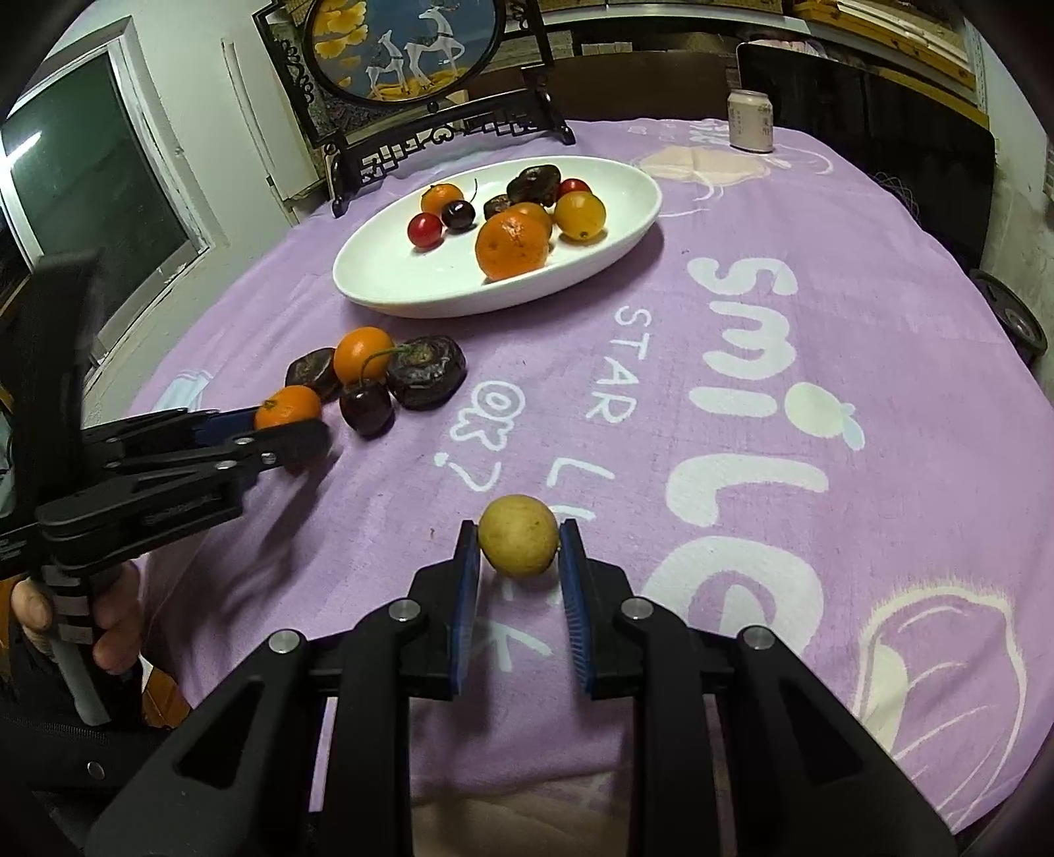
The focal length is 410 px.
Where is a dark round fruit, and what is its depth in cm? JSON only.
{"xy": [367, 409], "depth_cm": 18.4}
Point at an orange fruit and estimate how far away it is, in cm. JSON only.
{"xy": [510, 242], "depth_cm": 21.3}
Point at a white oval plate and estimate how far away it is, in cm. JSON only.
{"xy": [379, 269], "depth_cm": 29.7}
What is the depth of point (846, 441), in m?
0.131
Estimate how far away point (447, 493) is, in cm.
16.6
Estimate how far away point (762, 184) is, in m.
0.294
